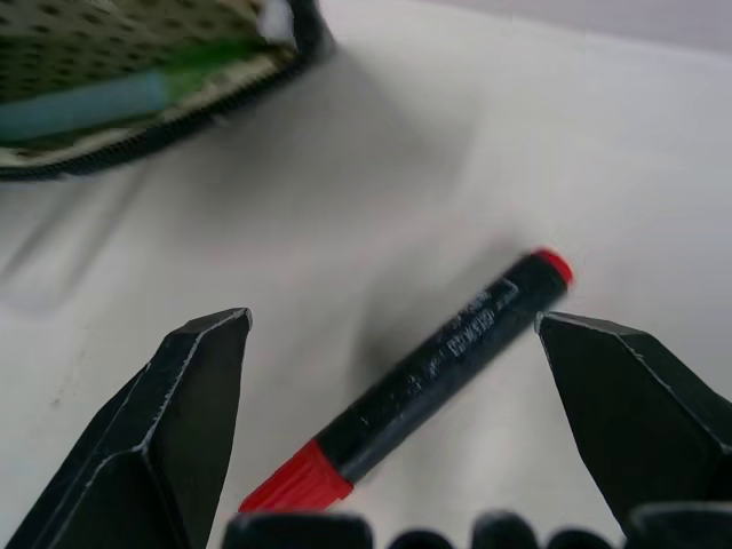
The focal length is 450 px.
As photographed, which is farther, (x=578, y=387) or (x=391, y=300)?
(x=391, y=300)

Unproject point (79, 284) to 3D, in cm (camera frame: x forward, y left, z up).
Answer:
(17.7, 11.1, -0.4)

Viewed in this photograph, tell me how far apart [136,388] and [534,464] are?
0.392 ft

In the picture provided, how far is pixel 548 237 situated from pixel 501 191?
2.5 centimetres

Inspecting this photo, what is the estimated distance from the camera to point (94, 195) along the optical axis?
0.623 feet

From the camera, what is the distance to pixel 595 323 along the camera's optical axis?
89 millimetres

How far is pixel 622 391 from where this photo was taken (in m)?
0.07

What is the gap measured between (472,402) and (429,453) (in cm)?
2.2

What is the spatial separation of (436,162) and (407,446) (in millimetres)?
107

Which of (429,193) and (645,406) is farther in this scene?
(429,193)

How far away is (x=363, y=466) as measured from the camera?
0.437 feet

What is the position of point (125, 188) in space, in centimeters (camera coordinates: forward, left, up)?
(18.9, 9.9, 3.6)

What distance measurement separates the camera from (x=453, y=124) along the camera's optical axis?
187mm

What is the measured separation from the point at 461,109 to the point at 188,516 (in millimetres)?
176

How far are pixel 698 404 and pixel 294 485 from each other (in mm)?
106

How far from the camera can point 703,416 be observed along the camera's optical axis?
0.06 m

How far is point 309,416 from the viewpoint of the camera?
0.491ft

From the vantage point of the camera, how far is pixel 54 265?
0.18m

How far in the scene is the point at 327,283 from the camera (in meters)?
0.17

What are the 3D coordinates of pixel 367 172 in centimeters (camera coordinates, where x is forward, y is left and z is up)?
(18.2, -0.3, 4.1)

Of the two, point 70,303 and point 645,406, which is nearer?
point 645,406
